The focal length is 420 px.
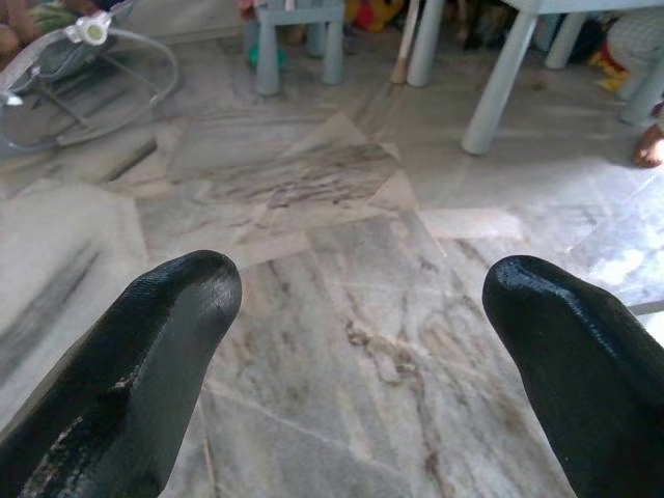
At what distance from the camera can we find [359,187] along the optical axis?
1.182 meters

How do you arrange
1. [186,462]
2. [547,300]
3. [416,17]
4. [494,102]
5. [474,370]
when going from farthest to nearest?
[416,17] > [494,102] > [474,370] > [186,462] > [547,300]

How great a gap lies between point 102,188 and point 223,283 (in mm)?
1210

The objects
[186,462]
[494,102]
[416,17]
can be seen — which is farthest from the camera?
[416,17]

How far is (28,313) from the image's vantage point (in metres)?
0.874

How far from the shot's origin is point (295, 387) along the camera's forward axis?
810mm

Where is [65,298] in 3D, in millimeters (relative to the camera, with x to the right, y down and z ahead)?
(-582, 104, 902)

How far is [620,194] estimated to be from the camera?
4.085 ft

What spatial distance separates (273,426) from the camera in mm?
762

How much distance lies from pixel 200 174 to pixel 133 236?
0.264m

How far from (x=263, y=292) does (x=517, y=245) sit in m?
0.648

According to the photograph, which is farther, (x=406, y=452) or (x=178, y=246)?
(x=178, y=246)

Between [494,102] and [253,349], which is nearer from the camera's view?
[253,349]

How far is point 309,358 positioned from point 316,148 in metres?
0.683

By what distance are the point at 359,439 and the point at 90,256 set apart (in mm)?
727

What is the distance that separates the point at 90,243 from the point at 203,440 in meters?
0.562

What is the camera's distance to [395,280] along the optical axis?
3.225 feet

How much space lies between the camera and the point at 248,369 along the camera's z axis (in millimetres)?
826

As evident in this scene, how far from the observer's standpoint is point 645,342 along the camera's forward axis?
0.220 feet

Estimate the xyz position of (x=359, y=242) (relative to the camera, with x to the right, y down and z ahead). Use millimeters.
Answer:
(57, -18, 1052)

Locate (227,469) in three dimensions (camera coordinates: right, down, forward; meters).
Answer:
(-0.185, 0.372, 0.712)

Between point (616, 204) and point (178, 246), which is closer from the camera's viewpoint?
point (178, 246)

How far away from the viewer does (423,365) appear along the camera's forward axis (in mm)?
855
